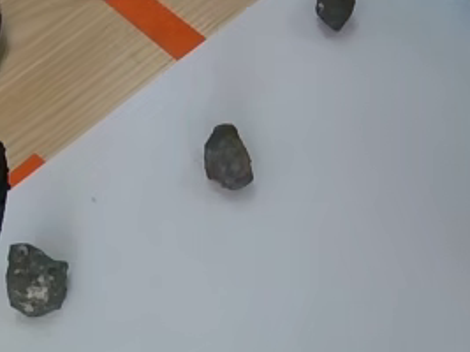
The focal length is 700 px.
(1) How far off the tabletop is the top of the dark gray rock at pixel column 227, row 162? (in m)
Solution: 0.020 m
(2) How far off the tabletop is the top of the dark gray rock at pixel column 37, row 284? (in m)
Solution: 0.021 m
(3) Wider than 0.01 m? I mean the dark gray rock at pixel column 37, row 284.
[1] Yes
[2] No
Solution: [1] Yes
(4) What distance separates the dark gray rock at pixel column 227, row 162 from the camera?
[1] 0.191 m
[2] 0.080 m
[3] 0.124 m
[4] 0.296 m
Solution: [4] 0.296 m
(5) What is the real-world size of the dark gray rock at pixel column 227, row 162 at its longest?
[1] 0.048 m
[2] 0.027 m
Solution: [2] 0.027 m
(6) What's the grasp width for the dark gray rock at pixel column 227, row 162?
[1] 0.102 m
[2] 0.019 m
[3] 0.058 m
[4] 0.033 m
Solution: [2] 0.019 m
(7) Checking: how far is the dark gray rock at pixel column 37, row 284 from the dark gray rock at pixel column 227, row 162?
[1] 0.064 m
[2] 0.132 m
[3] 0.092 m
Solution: [3] 0.092 m
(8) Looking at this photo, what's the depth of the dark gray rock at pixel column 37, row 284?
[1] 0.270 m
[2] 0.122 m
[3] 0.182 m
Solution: [1] 0.270 m
